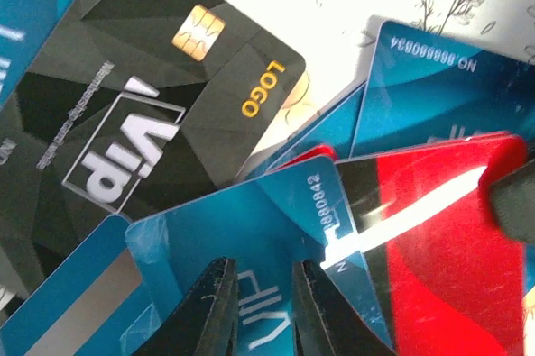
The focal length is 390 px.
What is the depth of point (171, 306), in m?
0.094
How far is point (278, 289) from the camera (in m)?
0.099
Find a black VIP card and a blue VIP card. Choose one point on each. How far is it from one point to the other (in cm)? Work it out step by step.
Black VIP card: at (138, 112), depth ≈ 9.4 cm
Blue VIP card: at (266, 223), depth ≈ 9.7 cm
Difference in the image plane ≈ 4.1 cm
Depth difference = 9.7 − 9.4 = 0.3 cm
Straight-line distance = √(difference in the image plane² + depth difference²) = √(4.1² + 0.3²) = 4.1 cm
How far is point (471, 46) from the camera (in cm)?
10.9
